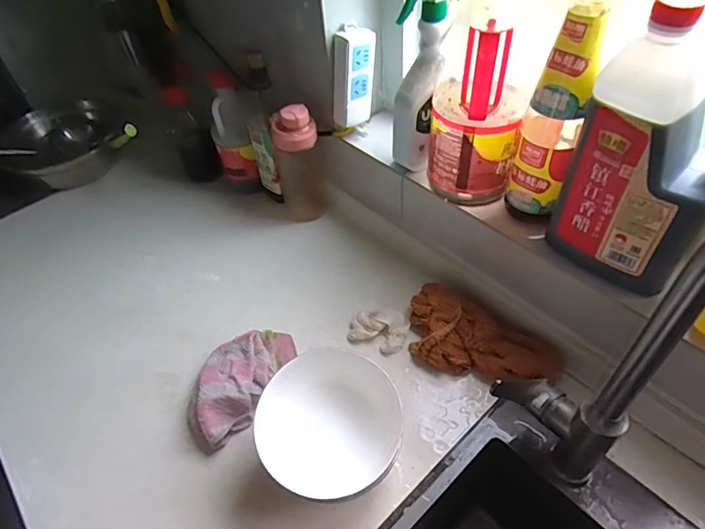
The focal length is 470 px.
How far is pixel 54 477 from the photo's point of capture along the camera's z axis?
559 mm

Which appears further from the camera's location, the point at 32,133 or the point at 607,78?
the point at 32,133

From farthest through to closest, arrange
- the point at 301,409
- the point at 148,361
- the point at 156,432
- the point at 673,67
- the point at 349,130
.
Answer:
the point at 349,130 → the point at 148,361 → the point at 156,432 → the point at 301,409 → the point at 673,67

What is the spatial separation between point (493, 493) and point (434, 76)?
1.877 ft

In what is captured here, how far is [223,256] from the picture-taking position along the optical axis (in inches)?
31.34

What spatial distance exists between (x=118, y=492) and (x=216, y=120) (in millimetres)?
557

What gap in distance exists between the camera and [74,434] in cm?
59.6

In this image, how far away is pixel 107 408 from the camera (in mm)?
619

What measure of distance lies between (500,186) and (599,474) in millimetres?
356

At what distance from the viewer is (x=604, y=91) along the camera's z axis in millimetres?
420

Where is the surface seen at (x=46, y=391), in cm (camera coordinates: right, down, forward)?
(-41.4, 17.2, 63.8)

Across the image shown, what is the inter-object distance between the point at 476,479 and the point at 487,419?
16.2cm

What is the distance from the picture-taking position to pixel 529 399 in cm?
49.9

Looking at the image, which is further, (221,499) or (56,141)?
(56,141)

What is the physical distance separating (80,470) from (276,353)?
266mm

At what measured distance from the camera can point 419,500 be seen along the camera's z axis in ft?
1.702

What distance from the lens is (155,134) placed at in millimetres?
925

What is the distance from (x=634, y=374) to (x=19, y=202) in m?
1.034

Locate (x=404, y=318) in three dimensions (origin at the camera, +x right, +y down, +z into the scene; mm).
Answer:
(73, 76, 661)

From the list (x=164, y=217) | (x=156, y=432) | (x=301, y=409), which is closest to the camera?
(x=301, y=409)

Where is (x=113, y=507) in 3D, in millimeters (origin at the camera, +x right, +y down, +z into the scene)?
(-270, 275, 532)

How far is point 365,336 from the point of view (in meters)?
0.647

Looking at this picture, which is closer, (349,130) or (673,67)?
(673,67)
